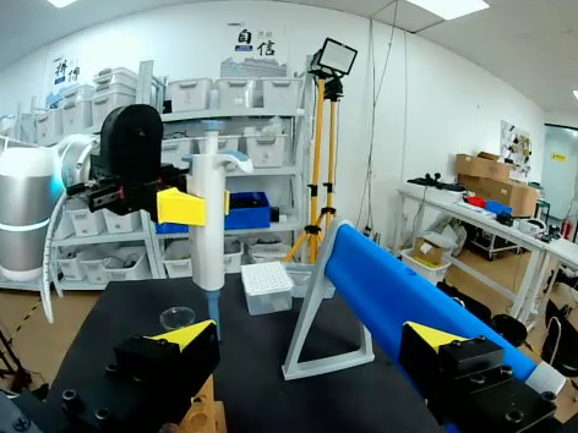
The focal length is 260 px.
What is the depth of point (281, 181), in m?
2.315
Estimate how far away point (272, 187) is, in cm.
231.5
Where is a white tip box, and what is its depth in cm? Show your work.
Pixel: (267, 288)
Opposite edges: (244, 291), (293, 283)
Apparent span = sqrt((293 - 244)**2 + (291 - 283)**2) = 50 px
Physical span ~ 10.9 cm
Depth = focal length * physical span / apparent span = 260 * 10.9 / 50 = 56.7 cm
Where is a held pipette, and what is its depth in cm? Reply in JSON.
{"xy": [206, 224], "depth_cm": 19.1}
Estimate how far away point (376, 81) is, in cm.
226.4
